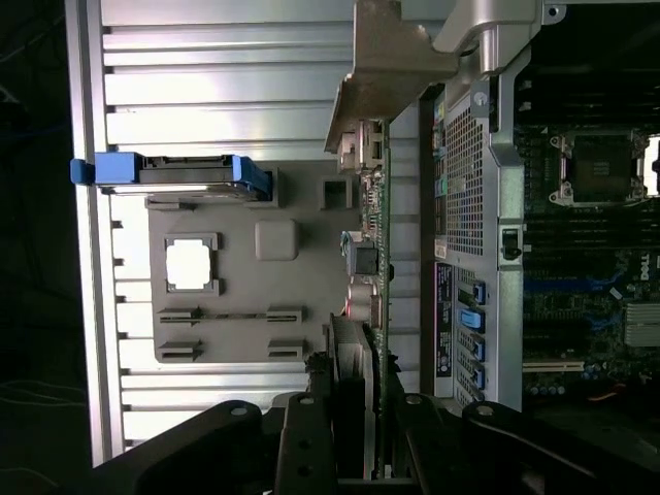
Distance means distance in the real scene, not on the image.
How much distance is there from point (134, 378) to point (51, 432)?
122.6cm

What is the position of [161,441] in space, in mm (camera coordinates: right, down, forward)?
(-36, 41, 86)

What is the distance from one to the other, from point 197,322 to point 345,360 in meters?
0.316

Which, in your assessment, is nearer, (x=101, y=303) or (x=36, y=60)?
(x=101, y=303)

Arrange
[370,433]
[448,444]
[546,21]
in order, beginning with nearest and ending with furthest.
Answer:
[448,444], [370,433], [546,21]

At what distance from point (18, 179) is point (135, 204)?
1166mm

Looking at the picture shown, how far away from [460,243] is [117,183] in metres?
0.260

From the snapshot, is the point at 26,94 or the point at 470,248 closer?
the point at 470,248

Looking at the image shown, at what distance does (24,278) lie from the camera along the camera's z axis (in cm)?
129.5

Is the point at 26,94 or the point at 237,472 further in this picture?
the point at 26,94

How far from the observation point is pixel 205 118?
421mm

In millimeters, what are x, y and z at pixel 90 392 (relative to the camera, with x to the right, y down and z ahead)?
(-262, 153, 440)

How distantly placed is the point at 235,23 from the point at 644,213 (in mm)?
457

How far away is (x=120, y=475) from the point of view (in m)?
0.074

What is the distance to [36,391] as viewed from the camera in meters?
1.321

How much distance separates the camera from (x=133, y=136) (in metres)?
0.424

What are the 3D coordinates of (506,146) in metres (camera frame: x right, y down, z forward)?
(0.118, -0.070, 0.268)

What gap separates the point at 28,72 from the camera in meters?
1.251

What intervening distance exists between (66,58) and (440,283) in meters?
1.393

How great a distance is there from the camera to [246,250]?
1.387 feet

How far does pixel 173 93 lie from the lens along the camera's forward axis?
0.420 metres

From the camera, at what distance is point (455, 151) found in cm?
34.0

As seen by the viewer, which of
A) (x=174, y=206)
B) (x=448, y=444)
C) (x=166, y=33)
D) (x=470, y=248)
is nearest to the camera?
(x=448, y=444)
